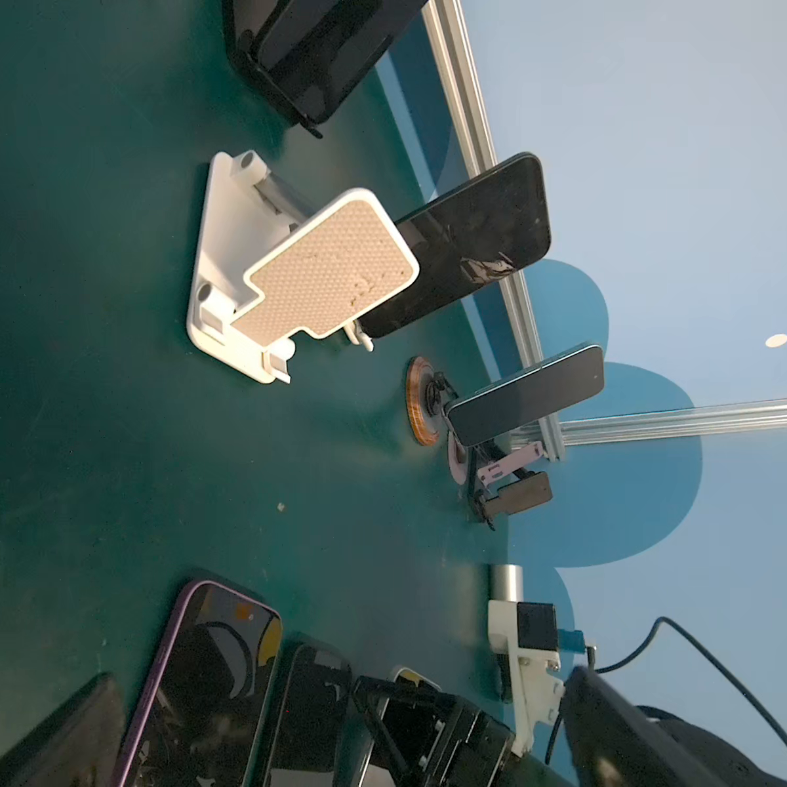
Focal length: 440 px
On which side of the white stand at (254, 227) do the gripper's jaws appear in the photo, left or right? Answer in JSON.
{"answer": "right"}

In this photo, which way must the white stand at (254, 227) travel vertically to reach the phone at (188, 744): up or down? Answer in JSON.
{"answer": "down"}

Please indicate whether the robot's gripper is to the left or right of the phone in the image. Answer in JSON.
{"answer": "right"}

